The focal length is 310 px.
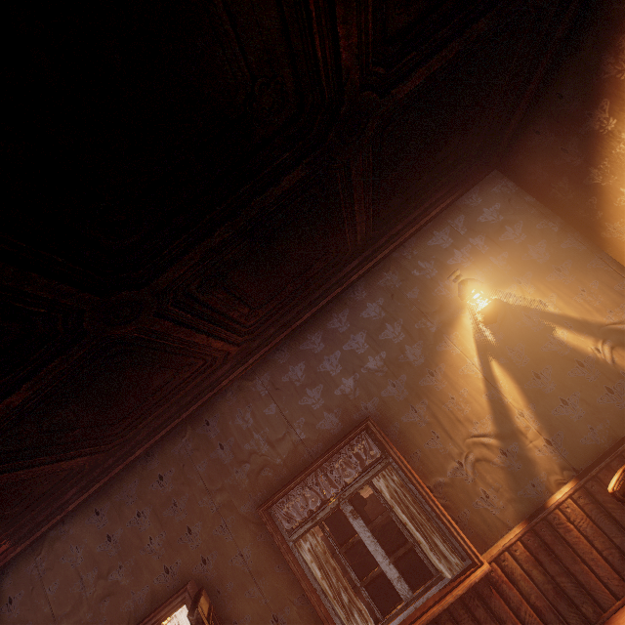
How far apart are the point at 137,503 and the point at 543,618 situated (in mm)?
4203

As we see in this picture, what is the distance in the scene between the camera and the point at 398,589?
3008 mm

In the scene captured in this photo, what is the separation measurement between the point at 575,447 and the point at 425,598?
202 cm

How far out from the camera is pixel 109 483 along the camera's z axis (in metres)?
3.79

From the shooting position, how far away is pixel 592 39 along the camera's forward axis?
2.35 m

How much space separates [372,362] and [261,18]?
305 cm

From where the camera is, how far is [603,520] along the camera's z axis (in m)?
2.82

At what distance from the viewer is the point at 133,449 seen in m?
3.78

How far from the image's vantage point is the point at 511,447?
3.12 metres

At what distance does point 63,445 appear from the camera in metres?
2.83

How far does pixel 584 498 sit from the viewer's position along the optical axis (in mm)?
2885

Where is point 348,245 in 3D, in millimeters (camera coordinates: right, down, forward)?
(385, -723, 3377)

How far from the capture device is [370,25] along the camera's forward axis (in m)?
1.54

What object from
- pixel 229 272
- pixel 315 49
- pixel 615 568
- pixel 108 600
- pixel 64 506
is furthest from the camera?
pixel 64 506

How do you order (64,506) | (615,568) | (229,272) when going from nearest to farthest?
1. (229,272)
2. (615,568)
3. (64,506)

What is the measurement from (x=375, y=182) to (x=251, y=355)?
93.3 inches

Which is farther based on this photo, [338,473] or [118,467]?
[118,467]

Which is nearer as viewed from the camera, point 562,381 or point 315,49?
point 315,49

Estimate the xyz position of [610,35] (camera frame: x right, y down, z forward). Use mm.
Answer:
(2150, -1995, 2252)

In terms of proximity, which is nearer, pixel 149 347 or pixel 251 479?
pixel 149 347

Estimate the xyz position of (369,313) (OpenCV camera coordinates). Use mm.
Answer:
(681, 17, 3727)

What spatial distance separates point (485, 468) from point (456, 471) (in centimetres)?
28

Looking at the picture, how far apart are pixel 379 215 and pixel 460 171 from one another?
1.37 metres
